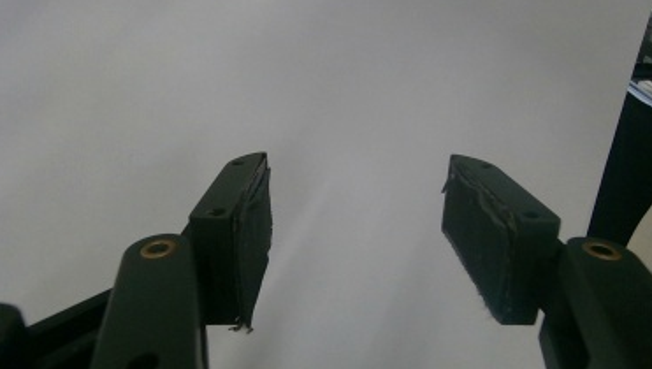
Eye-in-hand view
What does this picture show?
Two dark gripper fingers are held open over a plain, pale grey surface, with a dark object partly visible at the right edge.
nearer the camera? the spot at pixel (x=605, y=44) or the spot at pixel (x=53, y=76)
Reply in plain English.
the spot at pixel (x=53, y=76)
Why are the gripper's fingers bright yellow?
They aren't; they are dark, nearly black.
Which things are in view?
Two gripper fingers, a pale surface, a dark object at the right edge
Checking: how far is the smooth tabletop seen at (x=137, y=85) from my camera right now? Round it. Reply in plain English.
It's about 18 cm away.
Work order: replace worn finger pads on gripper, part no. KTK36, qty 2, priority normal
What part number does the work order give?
KTK36
delta depth the spot at pixel (x=50, y=187) vs the spot at pixel (x=507, y=299)? Round it. Reply in plain English.
It's 8 cm farther away.
Quick sanity check: the spot at pixel (x=347, y=118) more than 30 cm out from the camera? Reply YES or NO.
NO
